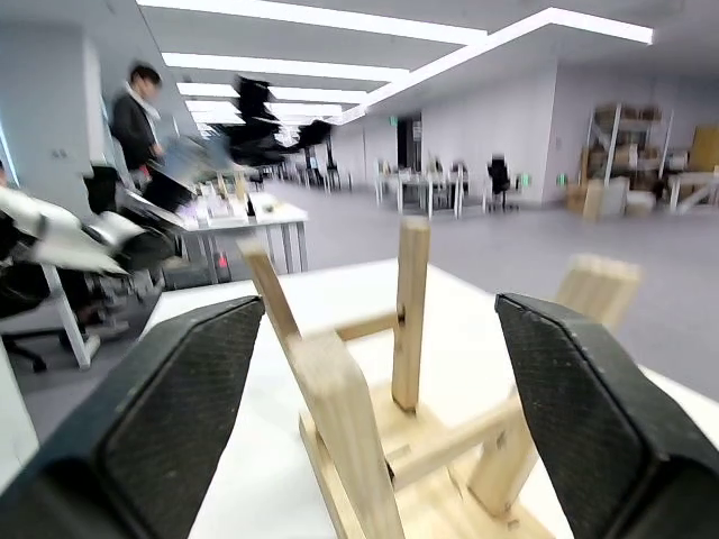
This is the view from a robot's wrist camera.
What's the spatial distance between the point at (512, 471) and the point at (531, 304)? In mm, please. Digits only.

232

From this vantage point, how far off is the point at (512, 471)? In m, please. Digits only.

0.257

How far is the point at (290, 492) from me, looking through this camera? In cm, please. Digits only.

32.5

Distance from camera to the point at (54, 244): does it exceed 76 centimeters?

no

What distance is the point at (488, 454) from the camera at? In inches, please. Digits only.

10.9

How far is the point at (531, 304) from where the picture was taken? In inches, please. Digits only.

3.2

